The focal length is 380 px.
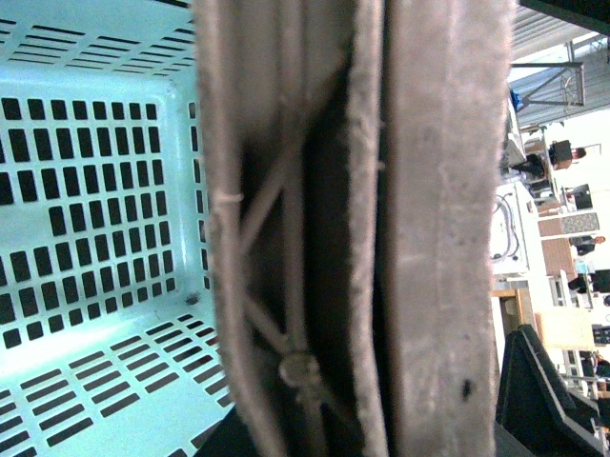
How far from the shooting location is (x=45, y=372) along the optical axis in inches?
10.86

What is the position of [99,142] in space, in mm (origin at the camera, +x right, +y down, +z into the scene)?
(-157, -70, 290)

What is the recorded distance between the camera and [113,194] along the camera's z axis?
0.999ft

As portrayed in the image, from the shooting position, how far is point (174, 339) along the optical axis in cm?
31.8

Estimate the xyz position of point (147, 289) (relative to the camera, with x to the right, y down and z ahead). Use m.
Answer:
(-0.142, 0.051, 0.343)

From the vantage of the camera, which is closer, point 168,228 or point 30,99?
point 30,99

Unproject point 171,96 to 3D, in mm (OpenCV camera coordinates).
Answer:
(-111, -114, 316)

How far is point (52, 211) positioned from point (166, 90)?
0.421ft

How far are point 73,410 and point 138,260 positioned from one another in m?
0.125

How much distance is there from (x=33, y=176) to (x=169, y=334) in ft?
0.518

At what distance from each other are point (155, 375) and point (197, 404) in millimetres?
46

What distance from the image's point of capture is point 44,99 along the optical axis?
25.7cm

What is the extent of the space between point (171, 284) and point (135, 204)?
0.085m

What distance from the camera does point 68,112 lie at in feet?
0.887

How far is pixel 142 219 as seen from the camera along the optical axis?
0.325 m

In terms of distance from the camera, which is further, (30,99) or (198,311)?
(198,311)

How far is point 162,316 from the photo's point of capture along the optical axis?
0.344 m

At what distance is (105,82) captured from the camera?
281mm

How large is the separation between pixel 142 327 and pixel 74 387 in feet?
0.229

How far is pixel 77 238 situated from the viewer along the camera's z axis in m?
0.290
